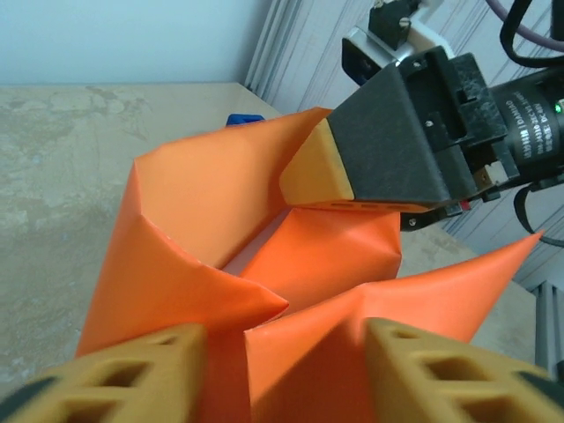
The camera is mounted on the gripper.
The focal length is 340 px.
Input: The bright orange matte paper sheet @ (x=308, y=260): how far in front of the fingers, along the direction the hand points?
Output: 56 mm in the pointing direction.
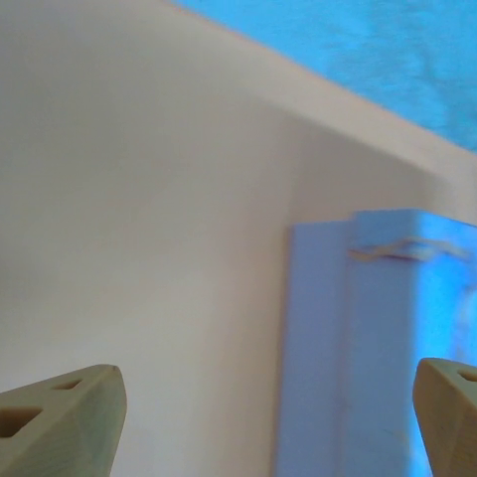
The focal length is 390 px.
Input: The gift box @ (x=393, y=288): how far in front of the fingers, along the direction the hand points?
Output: 45 mm in the pointing direction.
